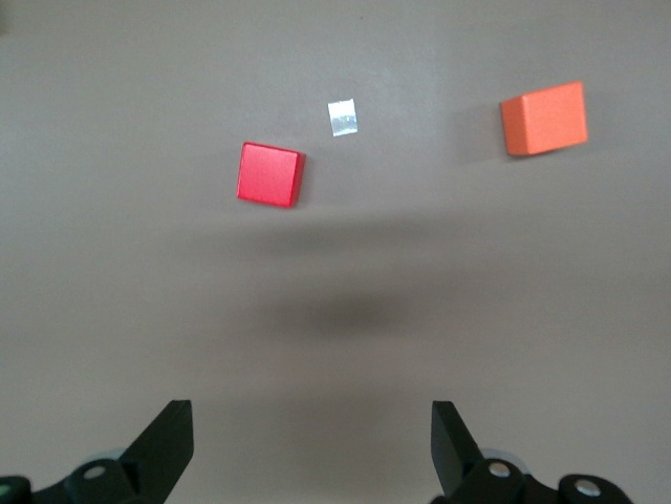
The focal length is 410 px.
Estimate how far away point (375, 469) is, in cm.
46.6
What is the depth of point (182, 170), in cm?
39.5
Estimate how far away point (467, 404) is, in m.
0.45
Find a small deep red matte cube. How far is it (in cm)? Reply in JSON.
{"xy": [271, 170], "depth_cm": 34.9}
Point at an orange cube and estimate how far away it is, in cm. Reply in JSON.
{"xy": [543, 120], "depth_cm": 33.5}
